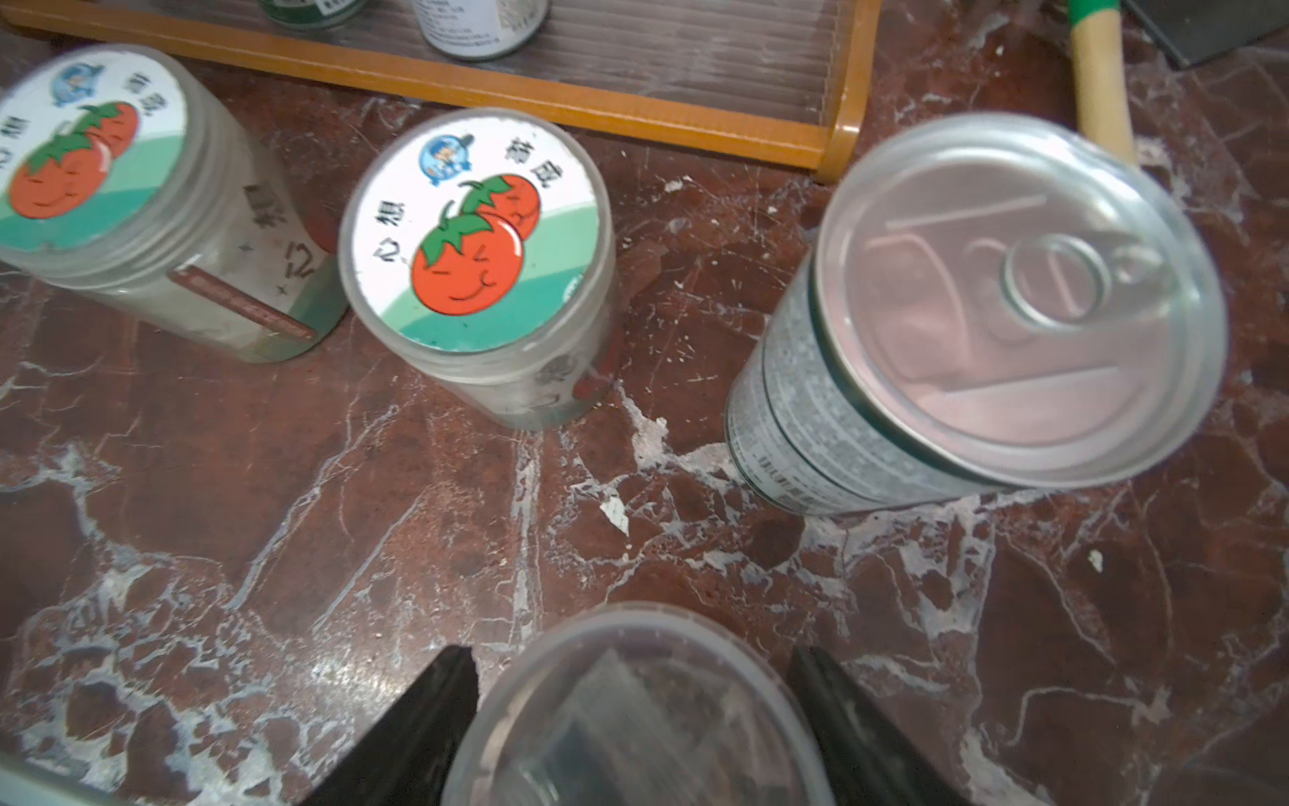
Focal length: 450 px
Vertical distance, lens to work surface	20 centimeters.
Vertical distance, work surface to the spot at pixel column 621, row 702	11 centimeters.
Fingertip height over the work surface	10 centimeters.
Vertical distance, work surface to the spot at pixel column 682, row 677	11 centimeters.
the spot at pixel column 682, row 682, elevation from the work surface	11 centimeters.
